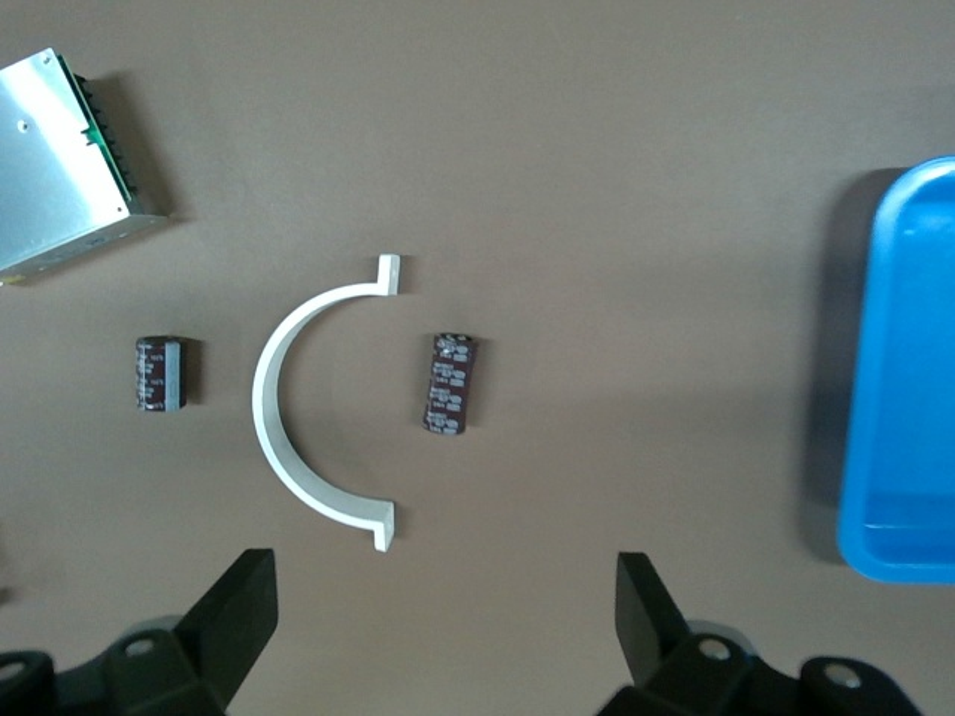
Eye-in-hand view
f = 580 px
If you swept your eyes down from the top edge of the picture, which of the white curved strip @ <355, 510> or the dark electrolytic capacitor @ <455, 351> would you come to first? the dark electrolytic capacitor
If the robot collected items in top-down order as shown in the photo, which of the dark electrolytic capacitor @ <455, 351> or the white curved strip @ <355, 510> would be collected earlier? the dark electrolytic capacitor
